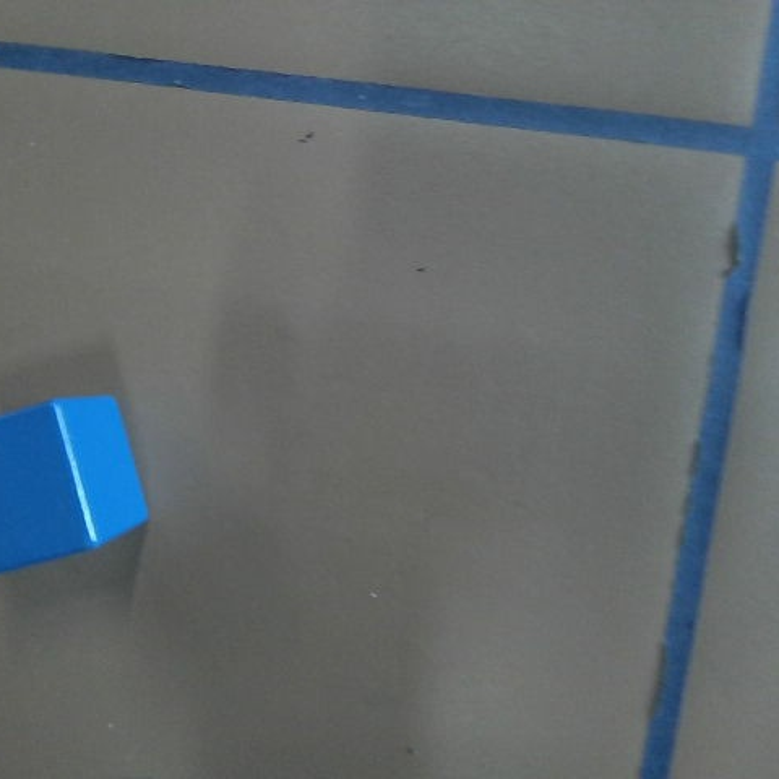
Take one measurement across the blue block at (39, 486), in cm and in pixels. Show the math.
Actual size ≈ 4.9 cm
Edges: (17, 410), (59, 555)
Apparent size = √((59 − 17)² + (555 − 410)²) = 151 px
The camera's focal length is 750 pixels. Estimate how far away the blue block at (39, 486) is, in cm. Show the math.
Depth = focal length × actual size / apparent size = 750 × 4.9 / 151 = 24.3 cm
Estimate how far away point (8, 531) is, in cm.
24.4
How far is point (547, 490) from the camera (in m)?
0.270
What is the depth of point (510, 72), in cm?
27.0
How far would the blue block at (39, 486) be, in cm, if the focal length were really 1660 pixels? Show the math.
Depth = focal length × actual size / apparent size = 1660 × 4.9 / 151 = 53.9 cm
